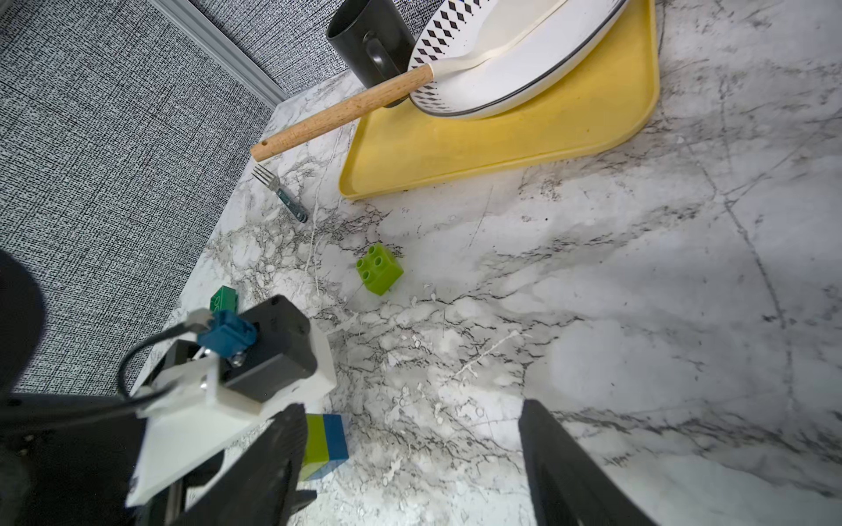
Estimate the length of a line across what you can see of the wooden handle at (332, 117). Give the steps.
Actual size ≈ 18.7 cm
Edges: (252, 155), (432, 71)
Size in pixels = √((432 − 252)² + (155 − 71)²) = 199 px
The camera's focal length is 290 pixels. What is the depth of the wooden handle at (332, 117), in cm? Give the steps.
Depth = focal length × actual size ÷ size in pixels = 290 × 18.7 ÷ 199 = 27.3 cm
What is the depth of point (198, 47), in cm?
66.0
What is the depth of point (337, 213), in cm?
37.6
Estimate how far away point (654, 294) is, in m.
0.16
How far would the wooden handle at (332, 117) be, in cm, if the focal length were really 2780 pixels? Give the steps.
Depth = focal length × actual size ÷ size in pixels = 2780 × 18.7 ÷ 199 = 261.2 cm
